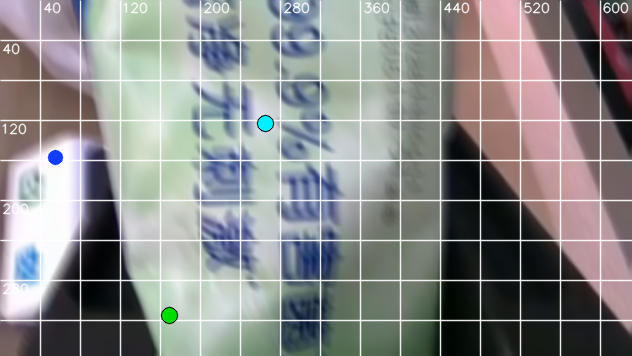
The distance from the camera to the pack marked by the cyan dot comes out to 7.1cm.
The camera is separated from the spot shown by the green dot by 7.5cm.
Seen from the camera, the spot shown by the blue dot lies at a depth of 34.3cm.
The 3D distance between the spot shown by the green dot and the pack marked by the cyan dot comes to 2.5cm.
